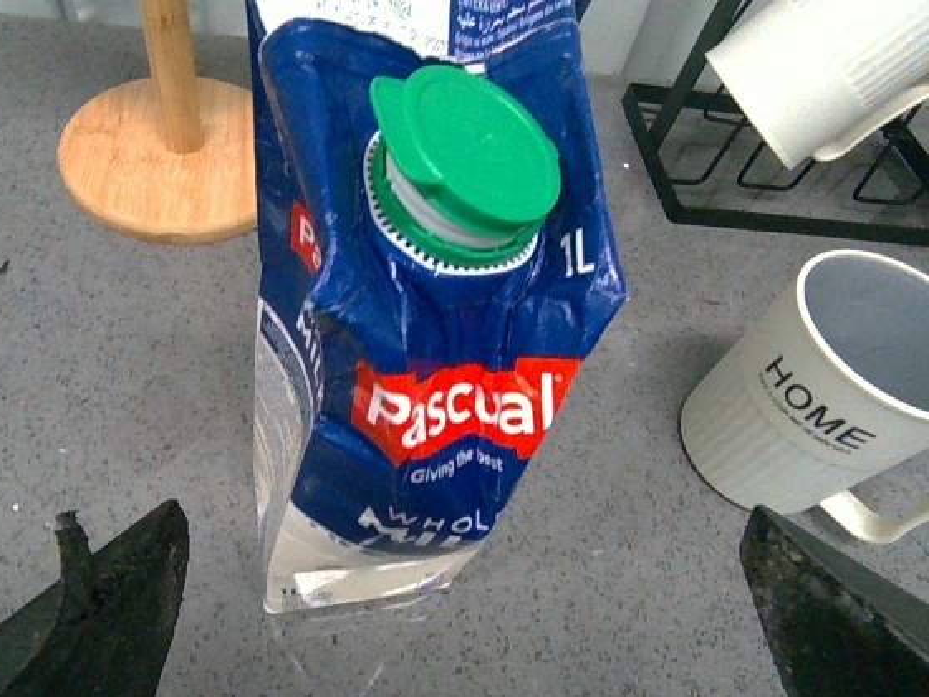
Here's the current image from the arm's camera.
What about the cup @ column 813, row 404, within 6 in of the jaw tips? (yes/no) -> no
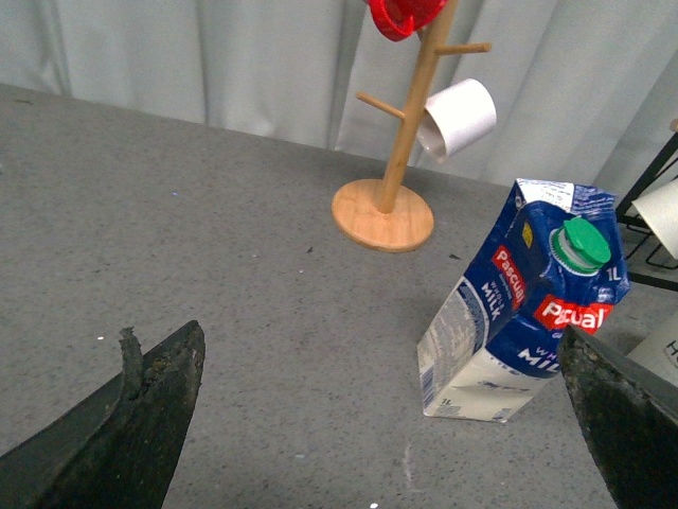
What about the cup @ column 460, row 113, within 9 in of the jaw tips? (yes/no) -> no
